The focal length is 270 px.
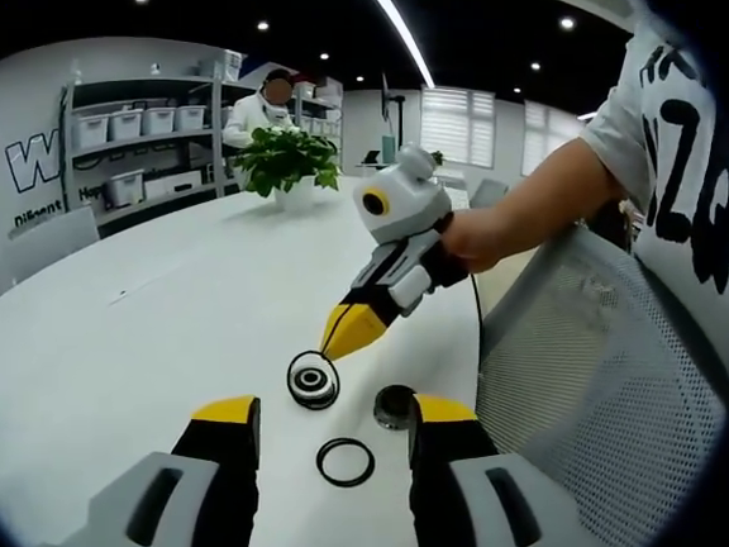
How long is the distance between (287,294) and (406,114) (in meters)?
5.71

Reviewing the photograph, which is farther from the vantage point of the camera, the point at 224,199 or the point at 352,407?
the point at 224,199

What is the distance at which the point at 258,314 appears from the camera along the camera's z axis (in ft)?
1.15

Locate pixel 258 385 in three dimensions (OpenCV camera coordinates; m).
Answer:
(-0.107, 0.115, 0.242)

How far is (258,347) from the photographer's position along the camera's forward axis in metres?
0.29

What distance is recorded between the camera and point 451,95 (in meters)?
4.47

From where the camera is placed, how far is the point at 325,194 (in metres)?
1.24

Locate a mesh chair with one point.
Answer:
(592, 388)

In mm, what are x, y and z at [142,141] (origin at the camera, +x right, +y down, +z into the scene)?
(-1614, -997, 1279)

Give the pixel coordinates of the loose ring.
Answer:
(346, 460)

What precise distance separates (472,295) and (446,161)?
5.39 meters

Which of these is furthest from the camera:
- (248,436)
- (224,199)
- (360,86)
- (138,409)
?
(360,86)

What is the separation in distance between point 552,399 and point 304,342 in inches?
11.01

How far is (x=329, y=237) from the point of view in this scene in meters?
0.66

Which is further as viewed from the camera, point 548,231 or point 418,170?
point 548,231

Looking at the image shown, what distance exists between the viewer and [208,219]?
808 millimetres

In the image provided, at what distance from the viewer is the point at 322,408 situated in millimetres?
226

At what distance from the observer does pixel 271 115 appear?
4.616ft

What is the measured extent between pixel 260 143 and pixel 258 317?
68.7 cm
